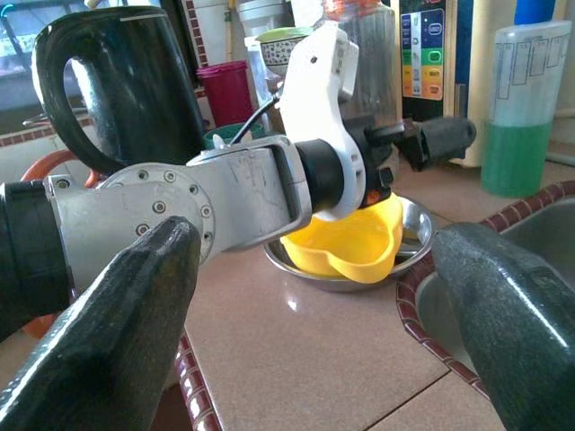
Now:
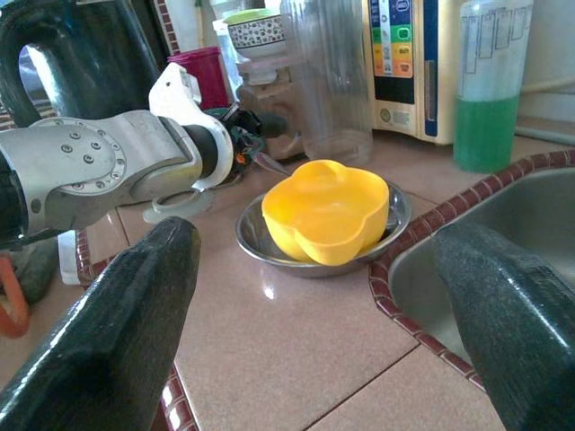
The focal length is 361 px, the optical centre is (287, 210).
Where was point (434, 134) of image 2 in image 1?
[462, 156]
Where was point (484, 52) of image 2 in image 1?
[518, 78]
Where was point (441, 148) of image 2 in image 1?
[469, 171]
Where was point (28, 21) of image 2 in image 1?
[74, 36]
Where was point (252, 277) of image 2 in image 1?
[279, 291]
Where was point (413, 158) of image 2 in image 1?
[439, 179]
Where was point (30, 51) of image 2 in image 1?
[73, 64]
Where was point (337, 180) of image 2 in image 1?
hidden
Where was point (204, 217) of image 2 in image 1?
hidden
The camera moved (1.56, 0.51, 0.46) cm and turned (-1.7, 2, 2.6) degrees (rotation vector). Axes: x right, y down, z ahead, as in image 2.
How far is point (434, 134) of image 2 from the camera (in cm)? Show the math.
Same point in image 1: (462, 156)
Lens distortion: small
With the camera's turn undone = (462, 156) rotated by (1.7, -2, -2.6) degrees = (445, 138)
Shift in x = 445 - 434 = 11 px
Pixels from centre = 445 - 287 = 158 px
Depth = (focal length * move right - pixels from centre * move ahead) / shift = (361 * 1.56 - 158 * 0.46) / 11 = (563.16 - 72.68) / 11 = 490.48 / 11 = 44.6 cm
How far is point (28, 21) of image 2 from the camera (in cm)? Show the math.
Same point in image 1: (74, 36)
Lens distortion: small
With the camera's turn undone = (74, 36) rotated by (1.7, -2, -2.6) degrees = (45, 29)
Shift in x = 45 - 28 = 17 px
Pixels from centre = 45 - 287 = -242 px
Depth = (focal length * move right - pixels from centre * move ahead) / shift = (361 * 1.56 - (-242) * 0.46) / 17 = (563.16 - (-111.32)) / 17 = 674.48 / 17 = 39.7 cm
